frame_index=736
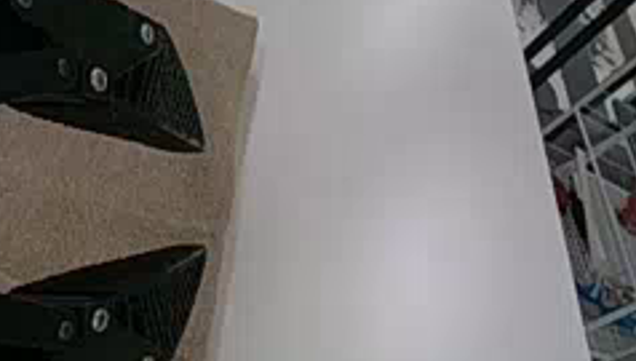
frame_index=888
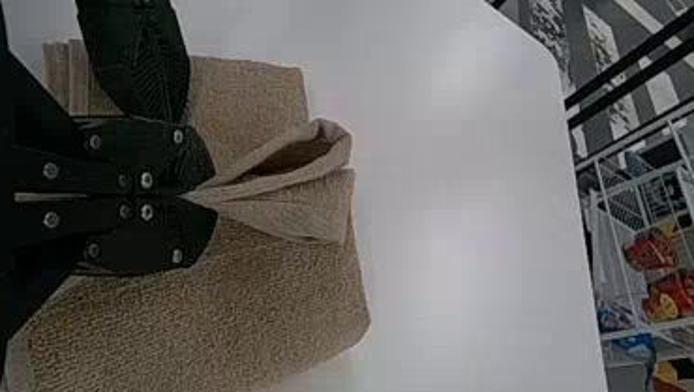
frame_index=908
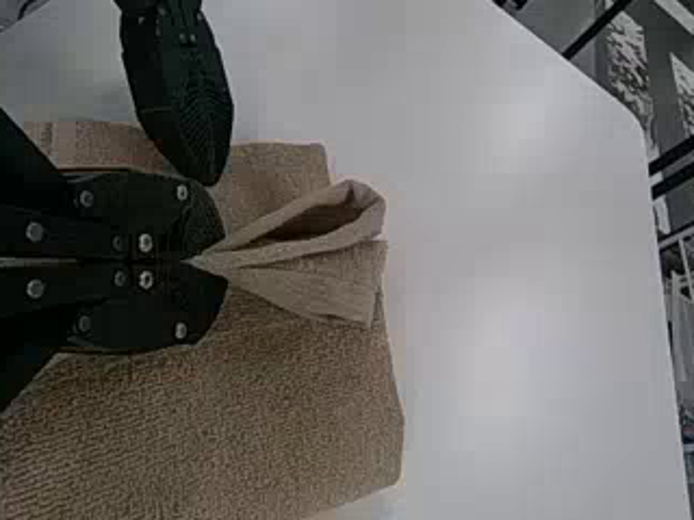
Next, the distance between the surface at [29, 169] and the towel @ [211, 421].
Roughly 5.8 inches in a straight line.

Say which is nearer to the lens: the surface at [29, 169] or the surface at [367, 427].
The surface at [29, 169], I think.

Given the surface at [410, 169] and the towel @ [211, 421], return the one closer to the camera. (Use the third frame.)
It's the towel @ [211, 421].

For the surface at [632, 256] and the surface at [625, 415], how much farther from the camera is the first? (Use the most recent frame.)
About 4.4 inches.

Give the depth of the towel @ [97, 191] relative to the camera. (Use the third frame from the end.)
12.9 inches, roughly.

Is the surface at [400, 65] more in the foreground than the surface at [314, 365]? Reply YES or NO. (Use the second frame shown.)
NO

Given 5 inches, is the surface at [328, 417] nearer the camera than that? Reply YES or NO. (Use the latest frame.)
NO

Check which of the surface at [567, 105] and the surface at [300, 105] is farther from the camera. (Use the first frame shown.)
The surface at [567, 105].

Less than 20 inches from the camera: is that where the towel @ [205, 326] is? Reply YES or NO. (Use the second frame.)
YES

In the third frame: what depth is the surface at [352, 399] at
10.6 inches.

